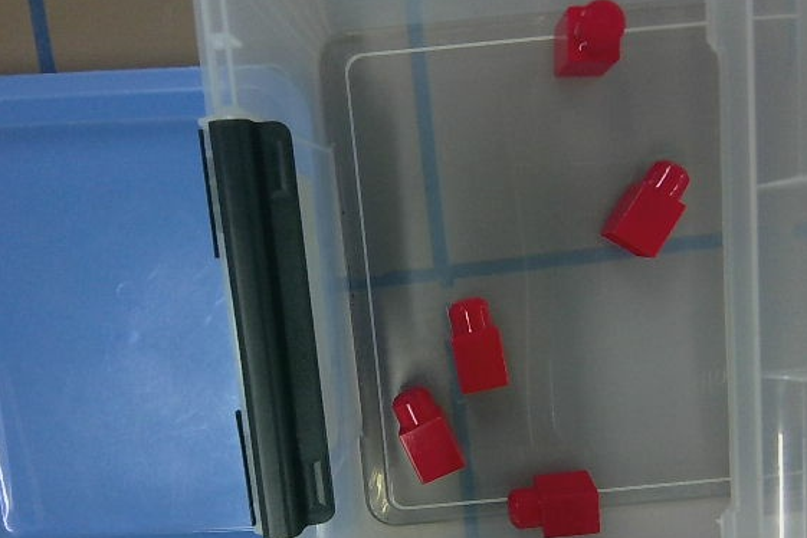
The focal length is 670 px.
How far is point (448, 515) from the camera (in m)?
0.468
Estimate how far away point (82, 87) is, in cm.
40.3
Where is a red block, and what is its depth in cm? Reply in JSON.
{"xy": [643, 220], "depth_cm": 40.3}
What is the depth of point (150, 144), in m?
0.430
